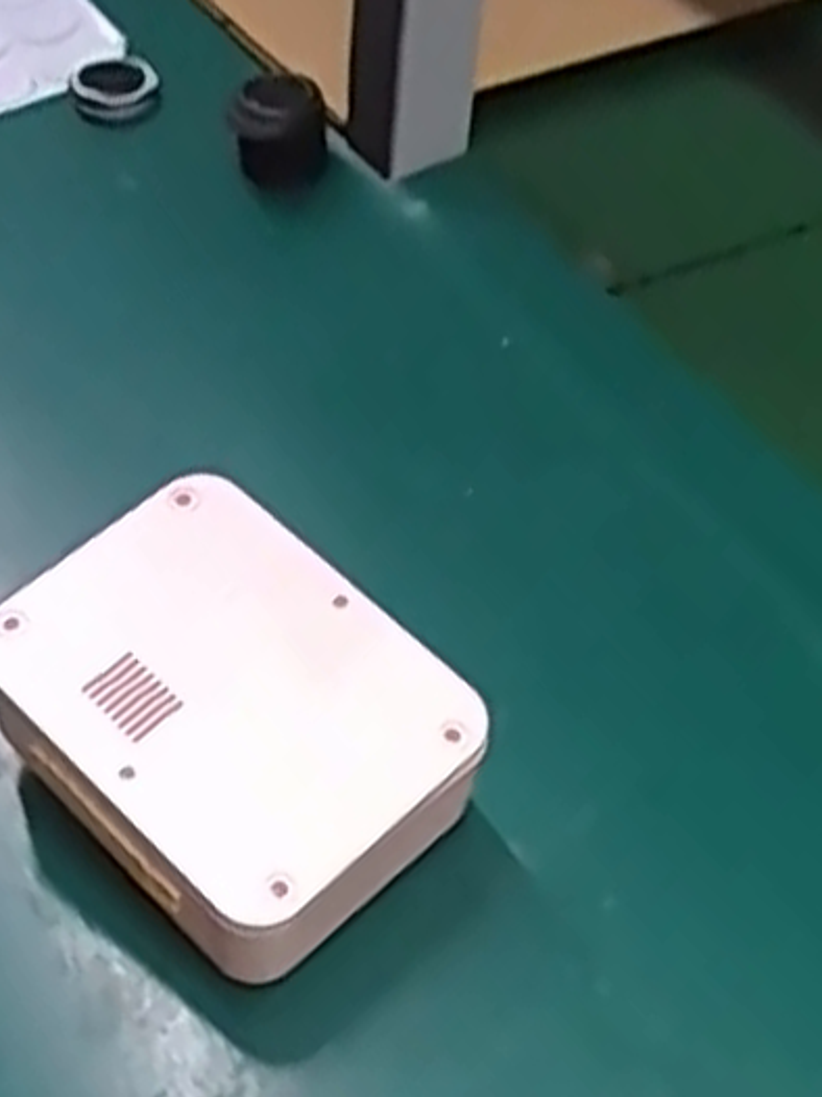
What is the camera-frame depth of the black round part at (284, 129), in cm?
66.9
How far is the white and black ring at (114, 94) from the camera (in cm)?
72.0
